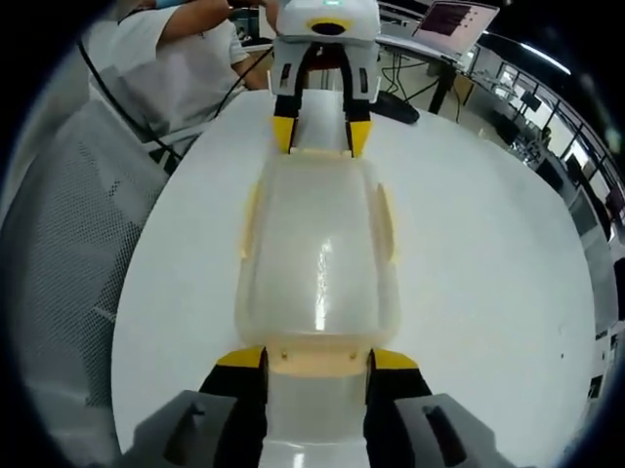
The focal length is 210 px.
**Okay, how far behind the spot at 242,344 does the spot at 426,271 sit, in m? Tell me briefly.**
Close to 0.032 m.

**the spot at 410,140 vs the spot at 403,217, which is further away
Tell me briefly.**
The spot at 410,140, I'd say.

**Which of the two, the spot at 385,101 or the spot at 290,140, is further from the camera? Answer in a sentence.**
The spot at 385,101 is farther.

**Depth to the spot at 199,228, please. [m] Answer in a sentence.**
It's about 0.162 m away.

